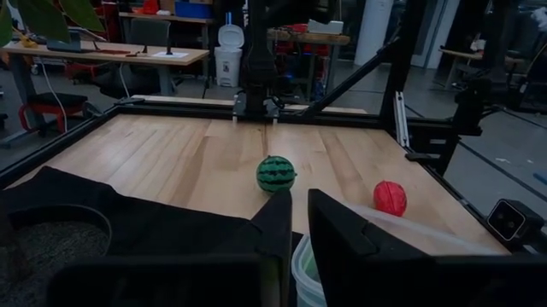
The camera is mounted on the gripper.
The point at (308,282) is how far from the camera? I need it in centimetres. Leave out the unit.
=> 20.6
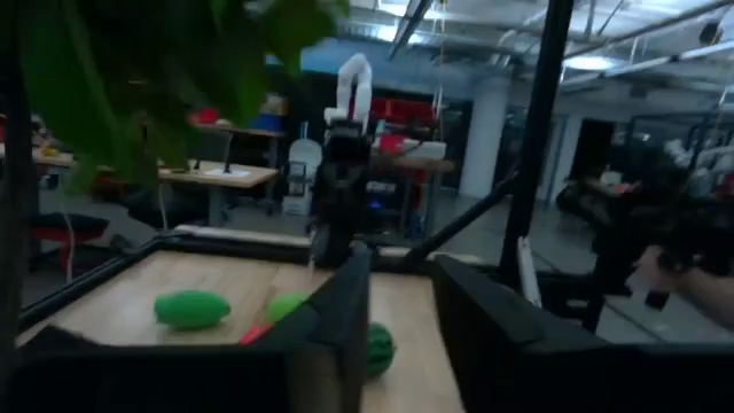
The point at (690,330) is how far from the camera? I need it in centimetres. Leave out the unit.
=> 269.4
